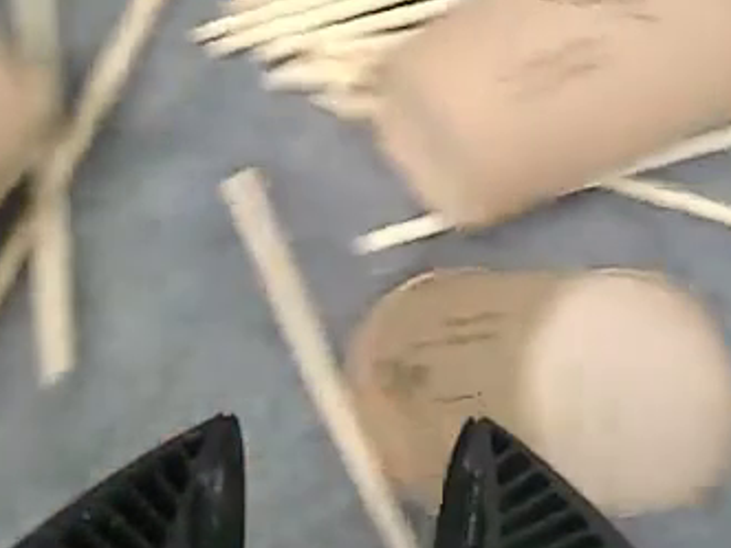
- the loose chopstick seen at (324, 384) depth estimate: 0.282 meters
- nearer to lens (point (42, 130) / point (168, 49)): Point (42, 130)
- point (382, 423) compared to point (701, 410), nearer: Point (701, 410)
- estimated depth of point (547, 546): 0.110 meters
